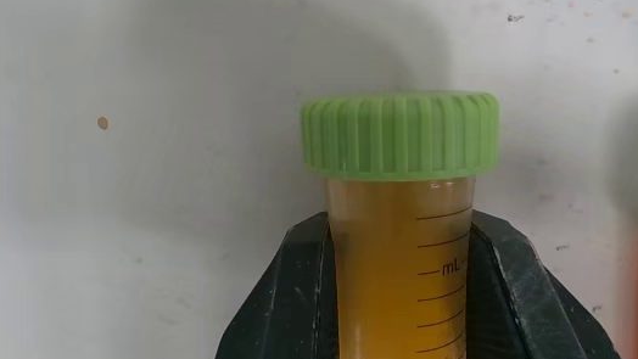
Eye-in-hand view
(1) Width across the cap at x=396, y=134, please. I need it in millimetres.
Solution: 14 millimeters
(2) wondering how long the cap at x=396, y=134 is
I need it in millimetres.
Solution: 33 millimeters
(3) how far away is the yellow test tube at x=399, y=157 from the camera in this shot
I need it in millimetres.
Solution: 75 millimeters
